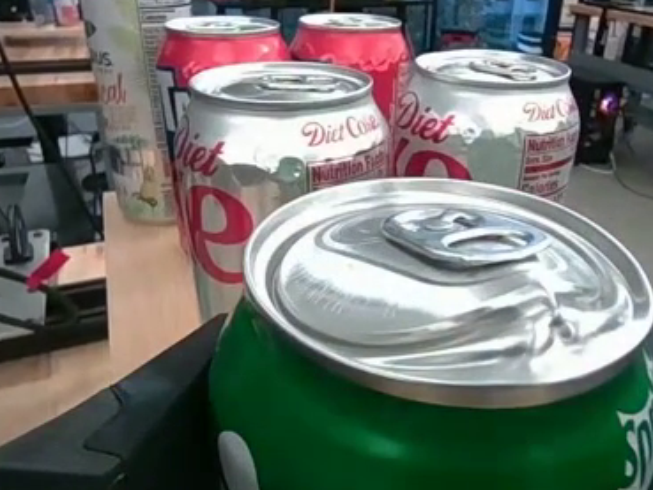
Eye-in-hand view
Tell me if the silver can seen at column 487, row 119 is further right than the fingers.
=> Yep
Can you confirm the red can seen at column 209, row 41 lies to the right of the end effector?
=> Nope
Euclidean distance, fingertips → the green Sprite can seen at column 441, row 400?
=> Roughly 5.1 centimeters
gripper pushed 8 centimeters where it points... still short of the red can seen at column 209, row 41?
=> Yep
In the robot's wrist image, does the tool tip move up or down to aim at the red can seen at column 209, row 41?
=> Up
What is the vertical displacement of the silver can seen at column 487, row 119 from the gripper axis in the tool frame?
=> Up 2.9 centimeters
